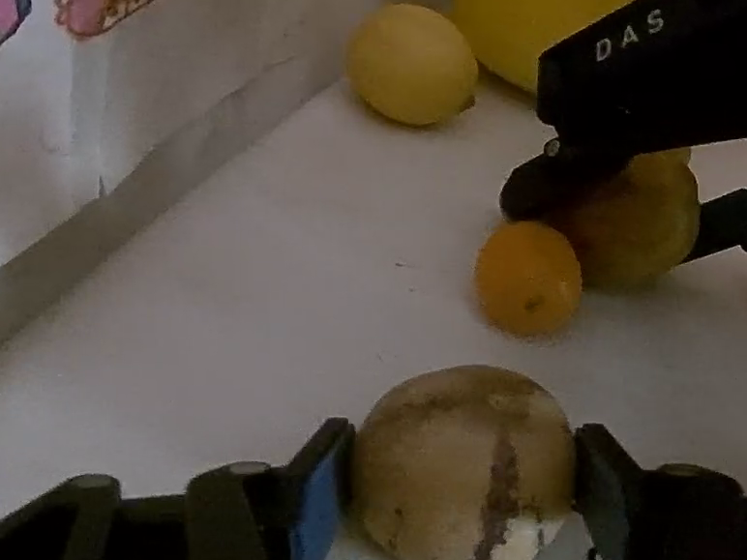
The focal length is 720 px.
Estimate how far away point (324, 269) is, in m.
0.228
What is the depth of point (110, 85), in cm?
16.6
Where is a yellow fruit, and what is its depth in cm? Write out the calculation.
Position in the image: (410, 60)
Endpoints: (347, 52), (476, 78)
Size in pixels = sqrt((476 - 347)^2 + (78 - 52)^2) = 132 px
True size: about 6.0 cm
Distance = focal length * true size / size in pixels = 720 * 6.0 / 132 = 32.7 cm
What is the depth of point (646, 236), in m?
0.225
